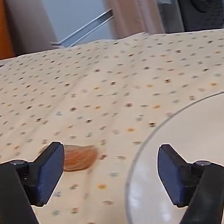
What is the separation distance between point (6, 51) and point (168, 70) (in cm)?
85.2

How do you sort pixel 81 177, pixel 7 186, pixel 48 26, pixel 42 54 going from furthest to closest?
pixel 48 26 > pixel 42 54 > pixel 81 177 > pixel 7 186

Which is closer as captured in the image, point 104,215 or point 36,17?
point 104,215

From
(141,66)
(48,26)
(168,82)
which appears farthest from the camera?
(48,26)

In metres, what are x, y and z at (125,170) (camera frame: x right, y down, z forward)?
(0.014, 0.060, 0.293)

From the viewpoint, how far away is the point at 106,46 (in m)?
0.540

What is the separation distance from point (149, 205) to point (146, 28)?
1216 mm

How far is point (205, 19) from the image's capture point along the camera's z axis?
1.830 metres

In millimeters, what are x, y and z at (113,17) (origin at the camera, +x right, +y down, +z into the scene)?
(6, -427, 1275)

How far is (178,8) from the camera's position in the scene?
1614 mm

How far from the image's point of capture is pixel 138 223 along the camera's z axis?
0.203 metres

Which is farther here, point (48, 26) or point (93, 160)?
point (48, 26)

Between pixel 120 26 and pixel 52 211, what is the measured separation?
3.721 ft

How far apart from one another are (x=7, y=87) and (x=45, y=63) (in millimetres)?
94

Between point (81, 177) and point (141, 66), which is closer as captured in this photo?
point (81, 177)

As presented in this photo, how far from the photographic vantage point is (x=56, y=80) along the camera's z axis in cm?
50.4

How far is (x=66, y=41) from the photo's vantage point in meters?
1.121

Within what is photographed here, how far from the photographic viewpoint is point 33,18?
107.4 centimetres

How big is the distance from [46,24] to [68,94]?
0.711 metres

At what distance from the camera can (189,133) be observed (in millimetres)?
272

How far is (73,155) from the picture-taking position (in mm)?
307

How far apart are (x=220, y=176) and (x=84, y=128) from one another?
29.0cm

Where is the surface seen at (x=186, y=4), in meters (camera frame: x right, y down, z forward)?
(0.449, -0.638, 1.636)
